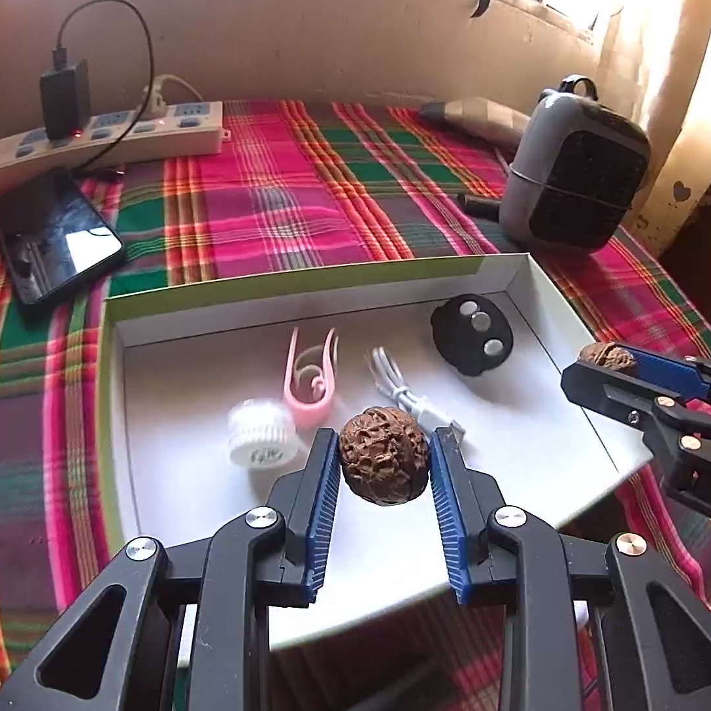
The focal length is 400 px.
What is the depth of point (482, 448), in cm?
18.6
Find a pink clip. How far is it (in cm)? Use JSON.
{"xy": [309, 388], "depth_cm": 17.1}
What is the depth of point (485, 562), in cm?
6.8
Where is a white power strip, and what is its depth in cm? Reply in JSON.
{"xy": [193, 128], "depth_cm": 27.7}
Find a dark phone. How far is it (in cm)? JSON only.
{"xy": [55, 243], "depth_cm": 18.6}
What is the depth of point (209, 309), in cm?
17.5
